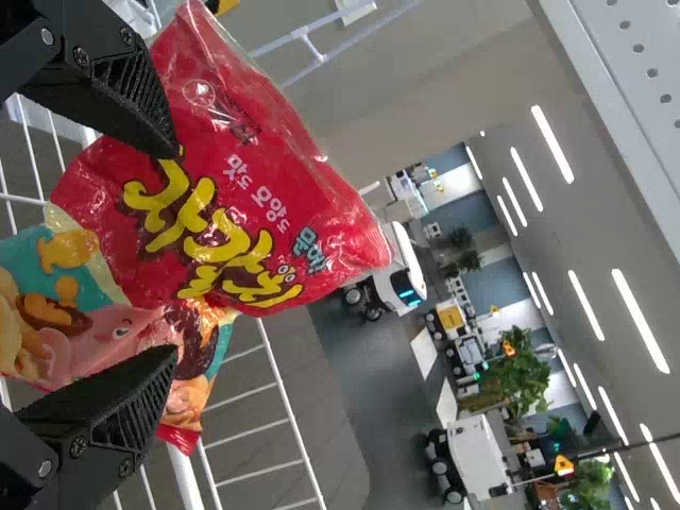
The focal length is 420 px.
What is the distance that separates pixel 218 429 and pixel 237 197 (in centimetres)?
53.3

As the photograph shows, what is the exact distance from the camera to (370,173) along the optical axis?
1926 mm

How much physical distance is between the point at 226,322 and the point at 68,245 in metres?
0.100

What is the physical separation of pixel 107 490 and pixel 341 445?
3.003ft

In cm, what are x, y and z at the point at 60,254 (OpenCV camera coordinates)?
(-12.7, 0.2, 18.8)

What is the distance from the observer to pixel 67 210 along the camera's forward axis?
0.656ft

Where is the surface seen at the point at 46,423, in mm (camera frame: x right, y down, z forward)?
(-81, 48, 115)

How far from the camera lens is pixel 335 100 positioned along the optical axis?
1.380 meters

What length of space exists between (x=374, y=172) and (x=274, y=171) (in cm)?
176.6

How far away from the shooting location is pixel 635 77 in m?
0.230

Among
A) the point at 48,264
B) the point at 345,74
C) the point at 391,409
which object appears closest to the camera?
the point at 48,264

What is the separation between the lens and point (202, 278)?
198 mm

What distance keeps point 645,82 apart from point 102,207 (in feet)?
0.967

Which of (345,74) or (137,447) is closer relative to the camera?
(137,447)

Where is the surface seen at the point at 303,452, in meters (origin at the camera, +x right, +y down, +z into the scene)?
(-0.023, 0.131, 0.270)

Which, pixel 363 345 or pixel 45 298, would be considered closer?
pixel 45 298

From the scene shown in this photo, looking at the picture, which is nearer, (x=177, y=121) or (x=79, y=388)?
(x=79, y=388)

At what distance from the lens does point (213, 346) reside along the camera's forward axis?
0.826ft

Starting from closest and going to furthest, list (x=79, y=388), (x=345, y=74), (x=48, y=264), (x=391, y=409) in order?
(x=79, y=388), (x=48, y=264), (x=345, y=74), (x=391, y=409)

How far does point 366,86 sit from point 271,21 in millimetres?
453

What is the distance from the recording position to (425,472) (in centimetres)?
412.4

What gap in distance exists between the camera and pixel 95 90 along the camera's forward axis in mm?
135

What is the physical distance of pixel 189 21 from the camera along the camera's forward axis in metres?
0.190
